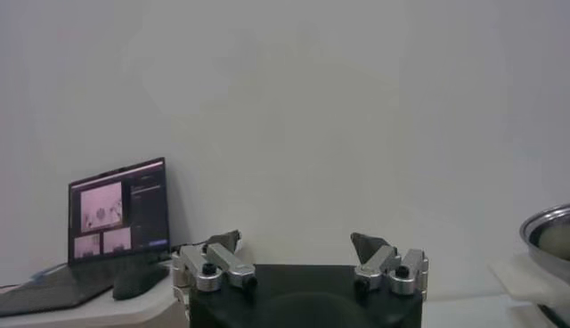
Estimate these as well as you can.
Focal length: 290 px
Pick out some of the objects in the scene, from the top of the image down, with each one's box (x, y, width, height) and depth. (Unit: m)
black laptop: [0, 158, 170, 158], 0.798 m
silver metal pan: [519, 203, 51, 80], 0.355 m
black computer mouse: [112, 264, 57, 36], 0.493 m

